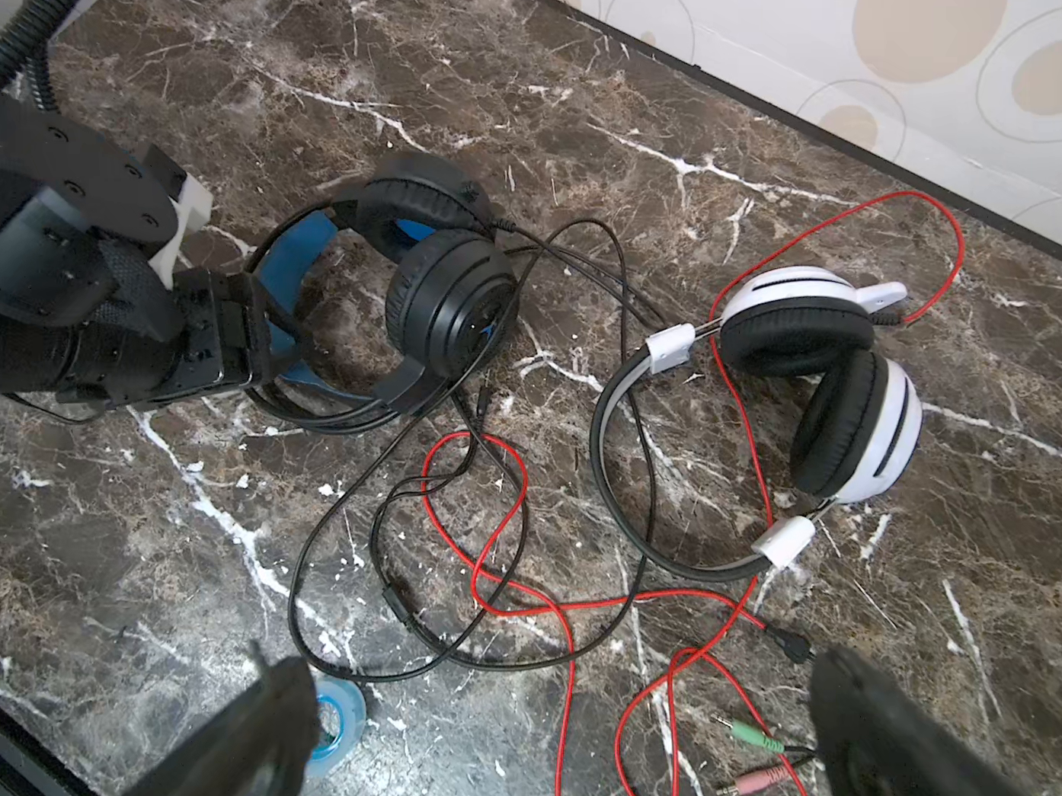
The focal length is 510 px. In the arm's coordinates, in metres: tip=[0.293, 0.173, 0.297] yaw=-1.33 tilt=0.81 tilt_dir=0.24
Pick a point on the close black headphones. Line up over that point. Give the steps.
Close black headphones: pixel (798, 320)
Spot straight below the gripper: (557, 607)
Error right in the image: about 0.153 m
Error up in the image: about 0.163 m
Image right, in the arm's axes = (cos(yaw), sin(yaw)) = (cos(-1.33), sin(-1.33)) = (0.238, -0.971)
Image up, in the arm's axes = (-sin(yaw), cos(yaw)) = (0.971, 0.238)
Move = error right * image right + error up * image up = 0.153 * (0.238, -0.971) + 0.163 * (0.971, 0.238) = (0.195, -0.110) m
Goal = tip + move = (0.293, 0.173) + (0.195, -0.110) = (0.488, 0.063) m
Distance to move = sqrt(0.195^2 + (-0.110)^2) = 0.224 m
Lined up already (within 0.02 m)? 0.224 >= 0.02, so no
